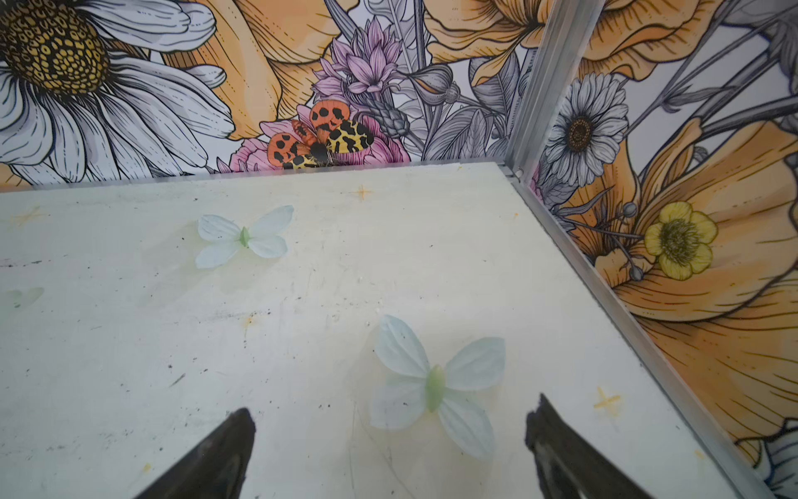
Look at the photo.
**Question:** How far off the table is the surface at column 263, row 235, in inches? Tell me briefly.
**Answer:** It's 0.0 in up.

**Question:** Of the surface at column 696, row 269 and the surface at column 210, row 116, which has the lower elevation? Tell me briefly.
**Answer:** It's the surface at column 696, row 269.

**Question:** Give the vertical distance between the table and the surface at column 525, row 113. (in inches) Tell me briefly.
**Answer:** It's 1.9 in up.

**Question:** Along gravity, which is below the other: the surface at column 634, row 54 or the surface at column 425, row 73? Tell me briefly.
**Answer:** It's the surface at column 425, row 73.

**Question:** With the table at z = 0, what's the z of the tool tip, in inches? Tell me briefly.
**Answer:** I'd estimate 4.1 in.

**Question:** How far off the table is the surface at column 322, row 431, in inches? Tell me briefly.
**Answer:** Its height is 0.0 in.

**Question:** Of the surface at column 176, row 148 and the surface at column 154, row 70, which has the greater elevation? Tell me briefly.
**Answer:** It's the surface at column 154, row 70.

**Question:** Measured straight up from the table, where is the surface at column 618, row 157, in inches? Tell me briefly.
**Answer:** It's 2.4 in up.

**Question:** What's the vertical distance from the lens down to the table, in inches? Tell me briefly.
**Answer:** It's 8.1 in up.

